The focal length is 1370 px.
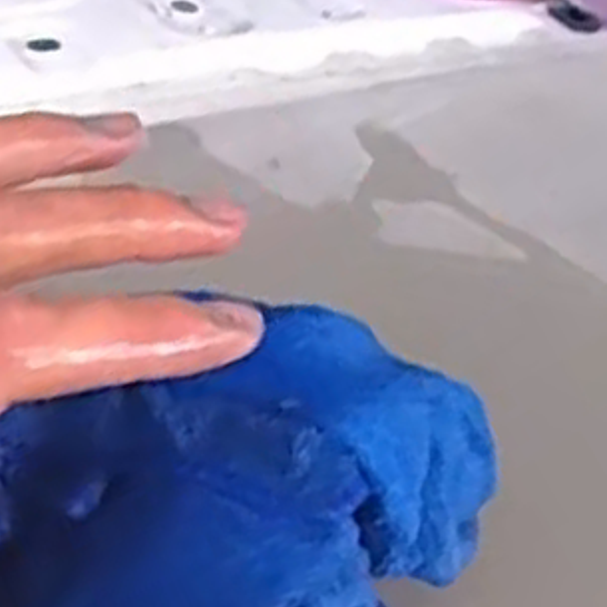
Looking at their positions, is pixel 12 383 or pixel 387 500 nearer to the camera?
pixel 12 383

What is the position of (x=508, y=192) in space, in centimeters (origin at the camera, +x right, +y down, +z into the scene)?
(7.5, -4.1, 51.1)

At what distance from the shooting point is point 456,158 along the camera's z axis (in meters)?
0.53

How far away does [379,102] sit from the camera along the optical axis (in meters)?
0.55

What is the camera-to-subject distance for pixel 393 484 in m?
0.28

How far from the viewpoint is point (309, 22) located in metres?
0.73

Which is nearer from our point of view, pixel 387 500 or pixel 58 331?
pixel 58 331

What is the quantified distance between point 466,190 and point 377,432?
0.24 meters

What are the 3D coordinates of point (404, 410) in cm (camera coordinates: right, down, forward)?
(2.1, 2.2, 28.2)

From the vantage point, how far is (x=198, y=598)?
10.39 inches

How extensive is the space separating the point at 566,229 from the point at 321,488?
0.817ft

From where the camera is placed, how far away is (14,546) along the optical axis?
0.29 meters

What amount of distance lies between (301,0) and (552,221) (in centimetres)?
29.5

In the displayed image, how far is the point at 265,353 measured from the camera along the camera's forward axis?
0.28m

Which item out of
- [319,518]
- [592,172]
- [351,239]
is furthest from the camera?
[592,172]

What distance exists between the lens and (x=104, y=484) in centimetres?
29.1

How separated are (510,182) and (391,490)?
25.9cm

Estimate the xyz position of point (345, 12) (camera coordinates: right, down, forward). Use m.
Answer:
(0.023, -0.159, 0.751)

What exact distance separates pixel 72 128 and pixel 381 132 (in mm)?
251

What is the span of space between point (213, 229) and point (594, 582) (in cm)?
16.0

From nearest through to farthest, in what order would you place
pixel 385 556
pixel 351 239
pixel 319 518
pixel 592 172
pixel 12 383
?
1. pixel 12 383
2. pixel 319 518
3. pixel 385 556
4. pixel 351 239
5. pixel 592 172

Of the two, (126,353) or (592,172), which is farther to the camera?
(592,172)

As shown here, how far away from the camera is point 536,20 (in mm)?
806
